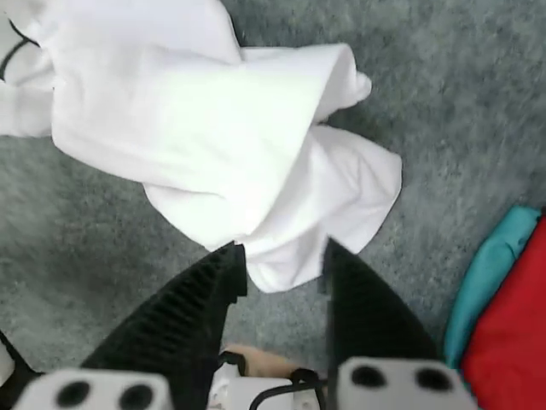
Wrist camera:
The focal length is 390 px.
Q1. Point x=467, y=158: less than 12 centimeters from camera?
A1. no

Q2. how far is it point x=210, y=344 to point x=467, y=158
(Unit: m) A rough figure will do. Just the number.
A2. 0.18

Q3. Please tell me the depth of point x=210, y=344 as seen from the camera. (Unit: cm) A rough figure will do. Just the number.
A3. 10

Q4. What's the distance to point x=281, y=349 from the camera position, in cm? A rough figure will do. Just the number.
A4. 27

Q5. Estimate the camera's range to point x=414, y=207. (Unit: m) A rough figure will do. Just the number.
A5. 0.23

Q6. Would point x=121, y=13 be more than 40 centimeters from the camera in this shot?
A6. no

